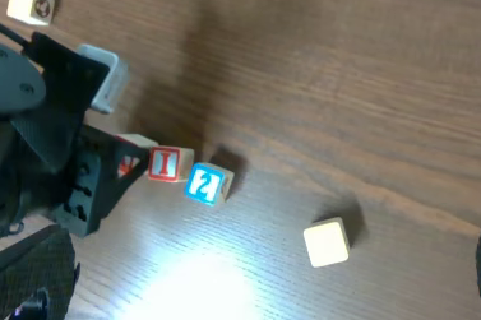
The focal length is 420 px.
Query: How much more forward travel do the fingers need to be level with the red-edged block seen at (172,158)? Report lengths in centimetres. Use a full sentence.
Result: In the pointing direction, the distance still to close between the jaws and the red-edged block seen at (172,158) is 24.5 cm.
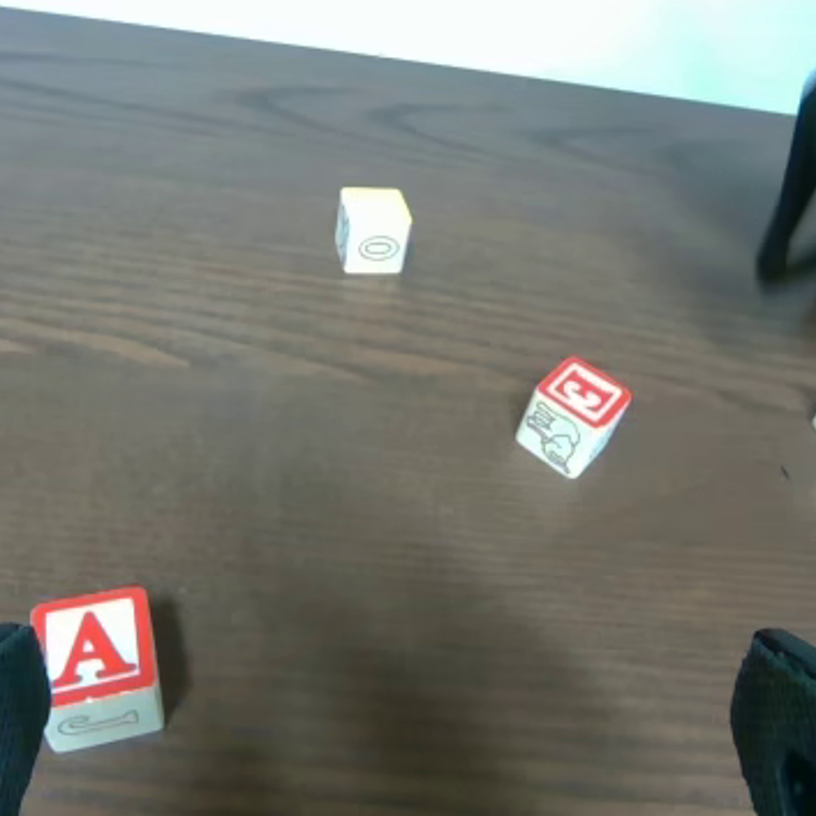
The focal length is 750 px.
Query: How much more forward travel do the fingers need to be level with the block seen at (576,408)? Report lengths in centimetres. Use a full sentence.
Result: In the pointing direction, the distance still to close between the jaws and the block seen at (576,408) is 18.5 cm.
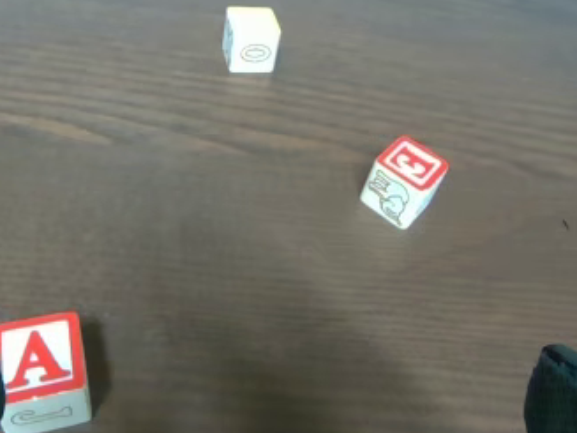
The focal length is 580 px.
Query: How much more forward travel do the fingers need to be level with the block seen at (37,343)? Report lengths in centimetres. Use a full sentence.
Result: In the pointing direction, the distance still to close between the jaws and the block seen at (37,343) is 8.1 cm.
